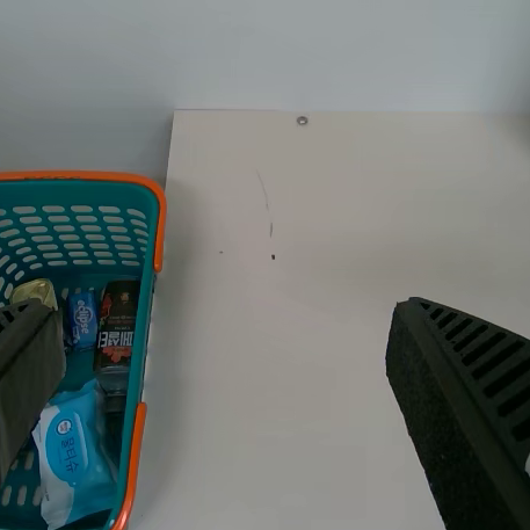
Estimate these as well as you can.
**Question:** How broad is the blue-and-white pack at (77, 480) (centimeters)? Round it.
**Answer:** 7 centimeters.

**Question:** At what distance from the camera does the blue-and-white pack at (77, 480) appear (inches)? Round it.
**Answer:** 19 inches.

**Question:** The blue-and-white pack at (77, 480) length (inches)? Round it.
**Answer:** 5 inches.

